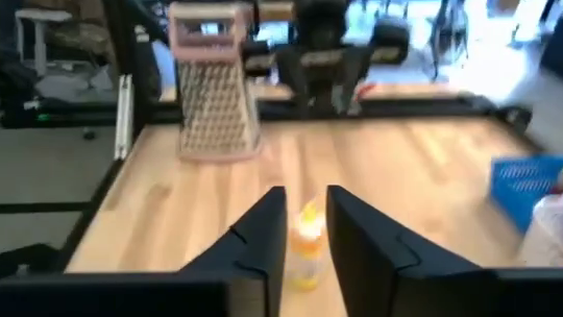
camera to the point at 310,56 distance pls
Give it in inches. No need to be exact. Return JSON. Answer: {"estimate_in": 14}
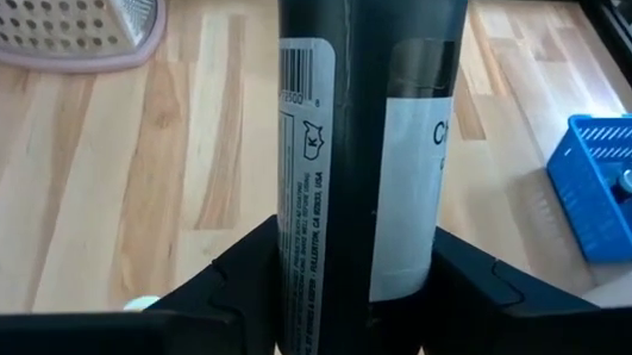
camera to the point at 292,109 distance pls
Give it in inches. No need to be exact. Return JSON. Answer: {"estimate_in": 3}
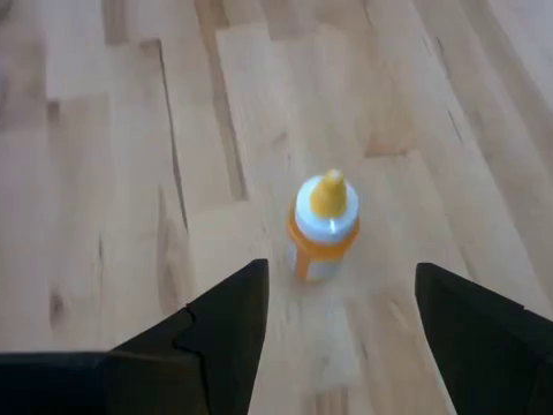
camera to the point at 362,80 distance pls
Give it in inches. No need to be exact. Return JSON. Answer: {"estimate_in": 12}
